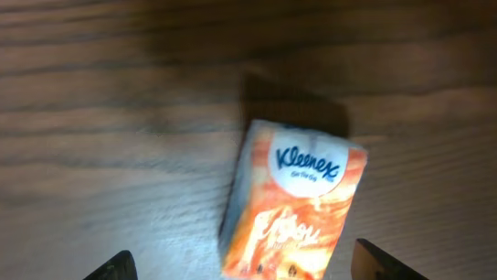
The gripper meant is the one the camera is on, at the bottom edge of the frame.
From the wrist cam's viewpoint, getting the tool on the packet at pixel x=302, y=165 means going up.
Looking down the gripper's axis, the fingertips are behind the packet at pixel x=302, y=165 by 4 centimeters.
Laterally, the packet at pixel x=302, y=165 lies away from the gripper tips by 3 centimeters right.
